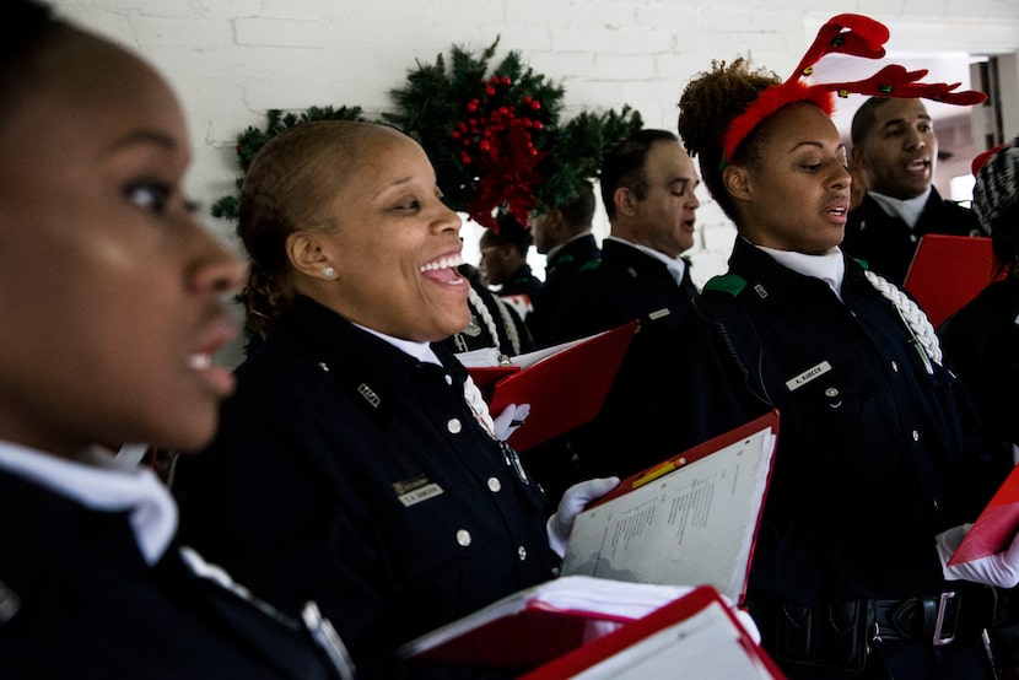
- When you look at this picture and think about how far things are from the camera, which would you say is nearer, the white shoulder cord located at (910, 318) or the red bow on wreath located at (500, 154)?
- That's the white shoulder cord.
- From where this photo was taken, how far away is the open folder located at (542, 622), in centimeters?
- Depth: 127.3 cm.
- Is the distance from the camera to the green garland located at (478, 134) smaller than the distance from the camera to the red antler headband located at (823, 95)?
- No
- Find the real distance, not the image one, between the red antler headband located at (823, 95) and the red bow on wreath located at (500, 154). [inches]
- Around 36.2 in, point to point.
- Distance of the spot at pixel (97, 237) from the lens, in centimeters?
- The camera is 108.0 cm from the spot at pixel (97, 237).
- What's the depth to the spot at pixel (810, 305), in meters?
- About 1.846 m from the camera.
